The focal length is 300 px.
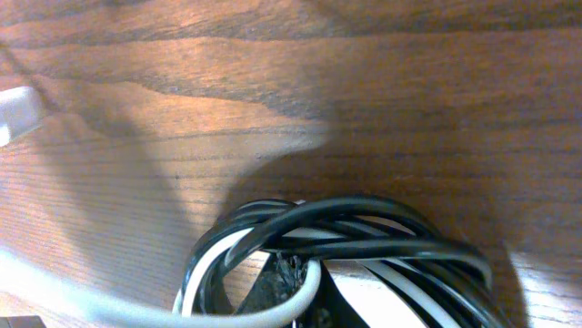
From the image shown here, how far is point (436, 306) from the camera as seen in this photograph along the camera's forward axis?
0.07 metres

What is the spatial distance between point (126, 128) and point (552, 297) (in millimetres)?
140

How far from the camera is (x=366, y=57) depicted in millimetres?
69

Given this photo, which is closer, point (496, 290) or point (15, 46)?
point (496, 290)

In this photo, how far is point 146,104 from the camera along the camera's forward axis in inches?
4.14

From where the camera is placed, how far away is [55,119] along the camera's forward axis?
0.13 meters

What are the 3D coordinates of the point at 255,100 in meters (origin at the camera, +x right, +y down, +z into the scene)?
(-0.009, -0.018, 0.085)

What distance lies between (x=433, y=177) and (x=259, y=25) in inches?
2.31

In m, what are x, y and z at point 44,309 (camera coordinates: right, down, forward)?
(-0.185, 0.111, 0.222)

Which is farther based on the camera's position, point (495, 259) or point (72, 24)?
point (72, 24)

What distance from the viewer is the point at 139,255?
0.458ft

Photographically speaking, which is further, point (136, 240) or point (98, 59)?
point (136, 240)

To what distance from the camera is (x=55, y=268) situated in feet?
0.62

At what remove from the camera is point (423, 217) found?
7.4 centimetres

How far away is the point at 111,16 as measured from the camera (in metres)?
0.10

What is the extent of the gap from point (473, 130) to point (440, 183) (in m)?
0.01

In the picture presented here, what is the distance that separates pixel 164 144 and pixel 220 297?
61mm

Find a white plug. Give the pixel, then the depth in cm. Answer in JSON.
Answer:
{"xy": [14, 115], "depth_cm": 13.3}
